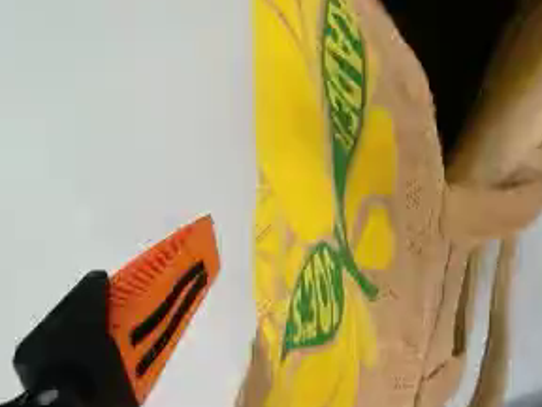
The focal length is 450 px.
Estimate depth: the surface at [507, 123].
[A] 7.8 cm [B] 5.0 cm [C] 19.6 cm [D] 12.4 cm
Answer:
D
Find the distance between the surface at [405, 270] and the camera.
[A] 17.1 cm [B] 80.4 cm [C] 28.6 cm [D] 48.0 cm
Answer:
A
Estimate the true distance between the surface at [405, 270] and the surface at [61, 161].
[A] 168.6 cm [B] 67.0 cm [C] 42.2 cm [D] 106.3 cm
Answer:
C
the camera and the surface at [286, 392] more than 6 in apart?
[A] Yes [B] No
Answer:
A
